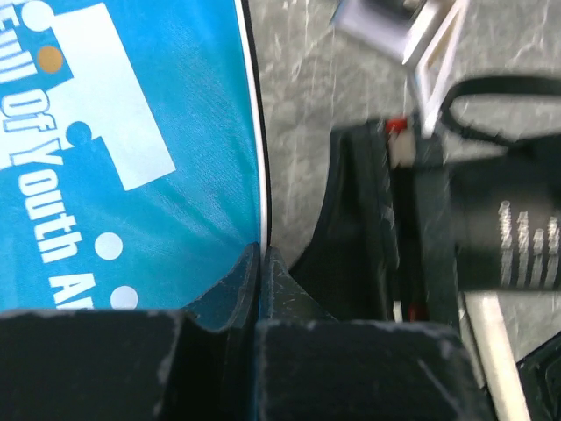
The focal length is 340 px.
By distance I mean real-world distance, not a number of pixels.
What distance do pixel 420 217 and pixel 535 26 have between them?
453mm

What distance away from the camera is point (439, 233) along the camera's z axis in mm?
115

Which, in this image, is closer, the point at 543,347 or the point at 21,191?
the point at 21,191

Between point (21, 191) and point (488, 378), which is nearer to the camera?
point (21, 191)

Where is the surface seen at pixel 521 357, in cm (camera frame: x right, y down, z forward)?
(24.4, 14.6, 34.3)

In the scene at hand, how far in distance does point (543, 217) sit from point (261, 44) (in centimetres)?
21.4

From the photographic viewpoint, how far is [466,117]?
0.34 meters

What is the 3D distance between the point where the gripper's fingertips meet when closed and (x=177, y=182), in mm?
65

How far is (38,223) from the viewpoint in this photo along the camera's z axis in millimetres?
173

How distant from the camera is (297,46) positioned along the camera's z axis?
0.27 meters

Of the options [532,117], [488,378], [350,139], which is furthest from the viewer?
[532,117]

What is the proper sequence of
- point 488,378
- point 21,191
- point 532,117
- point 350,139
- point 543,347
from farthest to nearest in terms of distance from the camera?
point 532,117 → point 543,347 → point 488,378 → point 21,191 → point 350,139

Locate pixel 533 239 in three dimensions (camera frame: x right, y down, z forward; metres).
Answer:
(0.086, 0.009, 0.115)

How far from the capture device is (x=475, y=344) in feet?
1.04

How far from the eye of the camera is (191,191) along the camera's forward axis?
178 mm

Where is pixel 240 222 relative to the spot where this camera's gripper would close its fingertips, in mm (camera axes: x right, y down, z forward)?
(-14, -13, 25)

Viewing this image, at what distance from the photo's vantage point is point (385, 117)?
11.68 inches

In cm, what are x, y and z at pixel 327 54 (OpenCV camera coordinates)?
(3.9, -12.8, 27.7)

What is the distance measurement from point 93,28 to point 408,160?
171 mm

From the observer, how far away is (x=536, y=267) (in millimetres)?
117

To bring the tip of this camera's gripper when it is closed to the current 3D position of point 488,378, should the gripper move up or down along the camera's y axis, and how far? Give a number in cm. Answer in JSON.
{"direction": "down", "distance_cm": 13.2}

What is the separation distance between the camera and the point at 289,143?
25.5 cm

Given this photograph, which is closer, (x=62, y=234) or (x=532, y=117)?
(x=62, y=234)

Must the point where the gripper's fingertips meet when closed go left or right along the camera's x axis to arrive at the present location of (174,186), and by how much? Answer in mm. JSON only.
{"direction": "left", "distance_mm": 48}

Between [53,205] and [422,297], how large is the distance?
17.9 cm

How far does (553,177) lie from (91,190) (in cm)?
20.0

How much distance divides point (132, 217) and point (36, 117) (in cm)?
7.0
